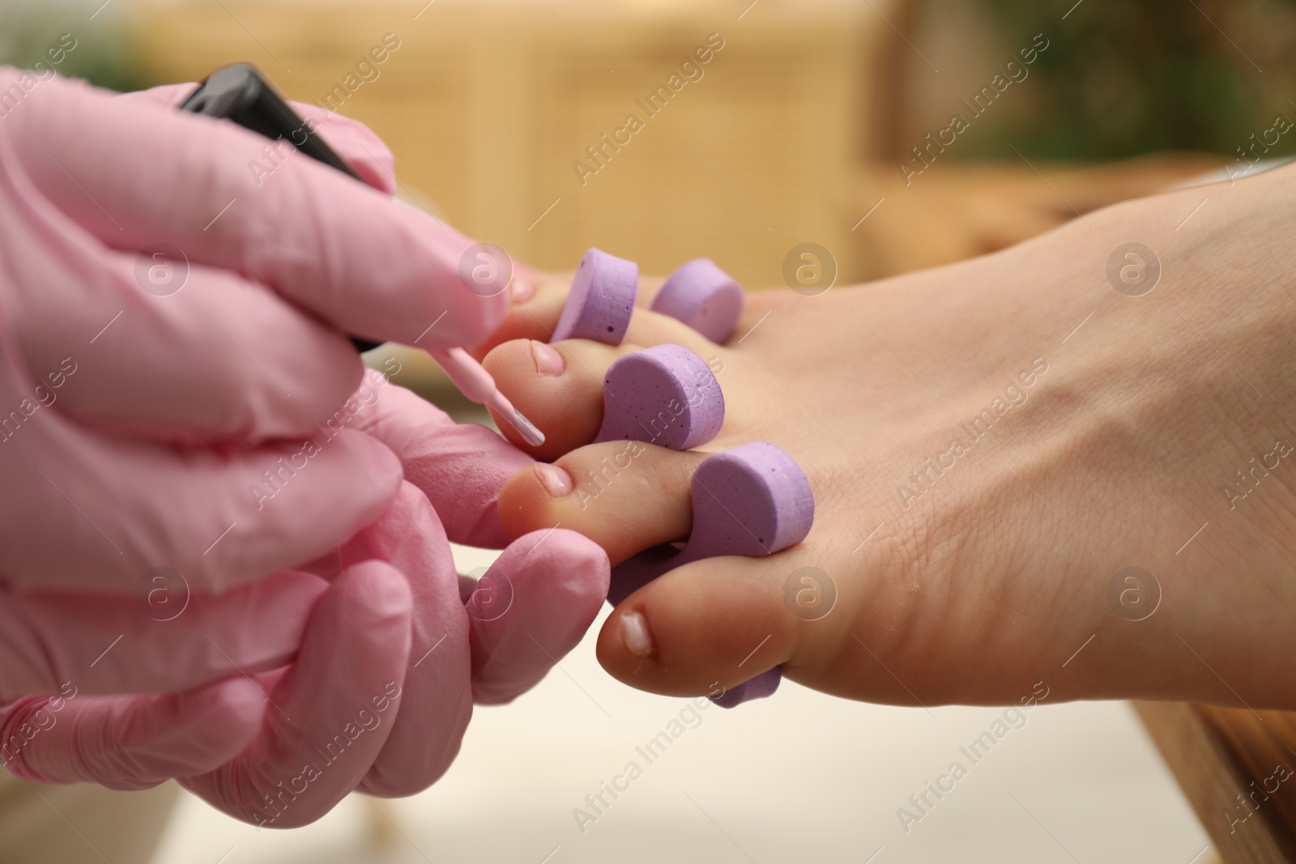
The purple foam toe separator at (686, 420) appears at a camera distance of 244 mm.
